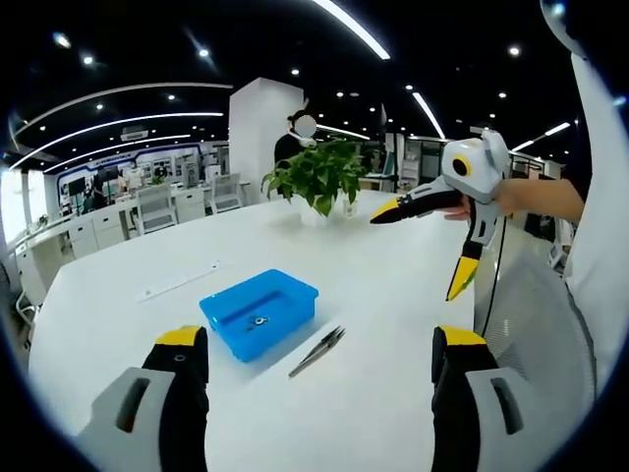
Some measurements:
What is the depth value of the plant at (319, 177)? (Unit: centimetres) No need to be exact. That's 67 cm.
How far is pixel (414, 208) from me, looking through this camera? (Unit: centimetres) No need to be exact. It's 27 cm away.
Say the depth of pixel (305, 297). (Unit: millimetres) Its depth is about 351 mm.
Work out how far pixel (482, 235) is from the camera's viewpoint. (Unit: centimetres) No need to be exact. Roughly 18 cm.
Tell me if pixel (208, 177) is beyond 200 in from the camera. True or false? false
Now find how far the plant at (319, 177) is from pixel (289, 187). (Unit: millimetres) About 157 mm.
